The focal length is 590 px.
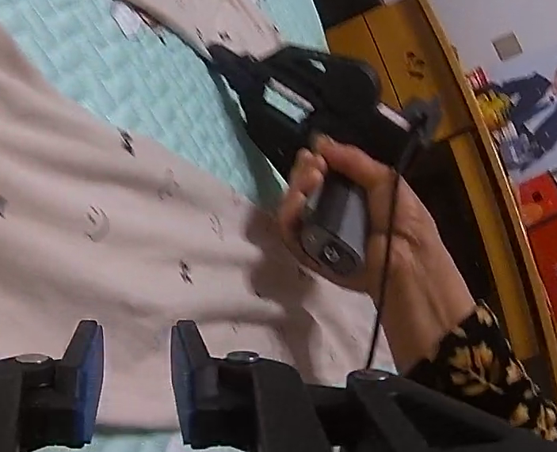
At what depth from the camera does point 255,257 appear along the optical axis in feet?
1.222

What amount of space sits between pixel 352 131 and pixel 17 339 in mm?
285

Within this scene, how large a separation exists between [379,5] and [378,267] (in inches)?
51.51

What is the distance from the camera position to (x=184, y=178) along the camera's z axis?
0.313 m

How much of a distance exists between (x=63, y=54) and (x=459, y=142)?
121.9 cm

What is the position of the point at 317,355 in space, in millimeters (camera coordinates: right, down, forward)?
(30, 91, 414)

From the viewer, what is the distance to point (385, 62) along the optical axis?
57.80 inches

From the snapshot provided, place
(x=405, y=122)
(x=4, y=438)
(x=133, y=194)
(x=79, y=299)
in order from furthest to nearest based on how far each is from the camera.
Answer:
1. (x=405, y=122)
2. (x=133, y=194)
3. (x=79, y=299)
4. (x=4, y=438)

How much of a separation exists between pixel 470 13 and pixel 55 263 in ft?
6.574

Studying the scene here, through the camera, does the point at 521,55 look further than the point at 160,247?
Yes

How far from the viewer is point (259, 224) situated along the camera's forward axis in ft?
1.298

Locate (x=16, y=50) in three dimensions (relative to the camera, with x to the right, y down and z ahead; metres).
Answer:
(-0.105, -0.073, 0.217)

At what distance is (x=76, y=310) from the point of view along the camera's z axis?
0.213 metres

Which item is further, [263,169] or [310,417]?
[263,169]

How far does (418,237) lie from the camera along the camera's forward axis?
367 mm

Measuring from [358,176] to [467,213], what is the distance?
1127 millimetres

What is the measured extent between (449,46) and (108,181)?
4.267 ft

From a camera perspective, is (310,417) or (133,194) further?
(133,194)

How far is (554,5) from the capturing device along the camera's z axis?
1.794 metres

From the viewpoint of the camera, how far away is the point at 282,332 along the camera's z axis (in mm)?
375

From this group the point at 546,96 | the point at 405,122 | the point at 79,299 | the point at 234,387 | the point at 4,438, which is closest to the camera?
the point at 4,438

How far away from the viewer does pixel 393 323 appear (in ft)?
1.180

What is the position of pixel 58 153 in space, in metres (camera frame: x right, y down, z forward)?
(-0.089, -0.030, 0.227)
